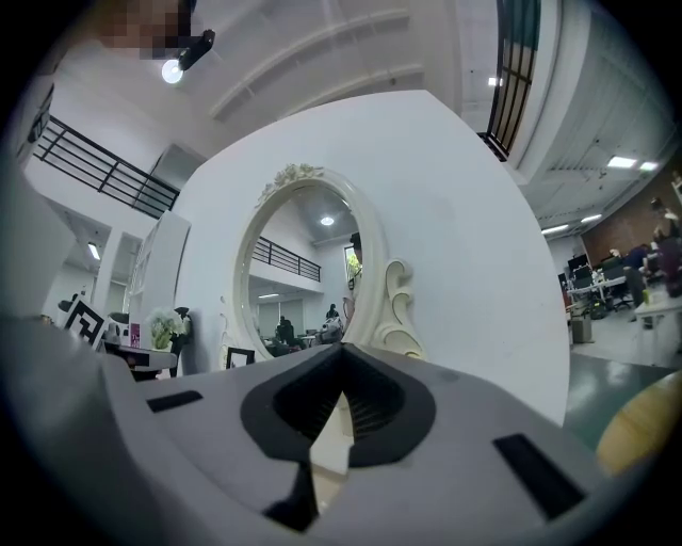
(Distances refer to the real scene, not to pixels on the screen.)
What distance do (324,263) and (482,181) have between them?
1.603 ft

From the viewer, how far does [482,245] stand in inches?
11.33

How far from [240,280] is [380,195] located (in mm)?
542

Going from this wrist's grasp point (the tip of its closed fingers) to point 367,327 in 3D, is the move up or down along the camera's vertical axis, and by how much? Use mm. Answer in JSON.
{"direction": "down", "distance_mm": 63}

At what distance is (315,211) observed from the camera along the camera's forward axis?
1.631 feet

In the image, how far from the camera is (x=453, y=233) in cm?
31.8

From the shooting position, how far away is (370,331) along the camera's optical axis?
292 millimetres

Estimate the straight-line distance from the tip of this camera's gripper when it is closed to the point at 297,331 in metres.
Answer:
0.347

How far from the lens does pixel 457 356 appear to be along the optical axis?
0.817 feet

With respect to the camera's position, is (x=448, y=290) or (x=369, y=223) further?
(x=369, y=223)

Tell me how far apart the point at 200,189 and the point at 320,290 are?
192.9cm

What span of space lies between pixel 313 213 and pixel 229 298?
0.409 metres

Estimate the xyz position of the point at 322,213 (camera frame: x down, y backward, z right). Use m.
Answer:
(-0.166, -0.483, -0.065)

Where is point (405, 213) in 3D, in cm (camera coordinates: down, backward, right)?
(-13.2, -37.3, 15.4)

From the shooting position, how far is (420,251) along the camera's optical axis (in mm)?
336

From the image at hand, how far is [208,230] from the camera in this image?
0.819 metres

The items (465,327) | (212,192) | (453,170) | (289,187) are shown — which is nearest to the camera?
(465,327)

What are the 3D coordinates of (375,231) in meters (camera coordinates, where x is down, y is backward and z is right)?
(-0.076, -0.338, 0.070)

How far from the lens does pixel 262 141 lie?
36.39 inches

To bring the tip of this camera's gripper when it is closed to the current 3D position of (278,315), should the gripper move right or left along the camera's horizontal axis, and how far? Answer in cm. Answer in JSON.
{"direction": "left", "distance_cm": 18.6}

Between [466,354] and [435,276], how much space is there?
169 millimetres

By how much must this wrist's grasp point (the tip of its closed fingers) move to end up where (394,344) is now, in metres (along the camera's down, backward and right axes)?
(0.092, -0.169, 0.103)

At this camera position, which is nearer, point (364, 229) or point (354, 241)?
point (364, 229)

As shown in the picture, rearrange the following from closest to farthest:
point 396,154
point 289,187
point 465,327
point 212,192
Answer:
point 465,327 → point 396,154 → point 289,187 → point 212,192

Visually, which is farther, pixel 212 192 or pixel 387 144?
pixel 212 192

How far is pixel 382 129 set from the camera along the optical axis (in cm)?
49.2

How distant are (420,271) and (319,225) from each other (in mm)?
315
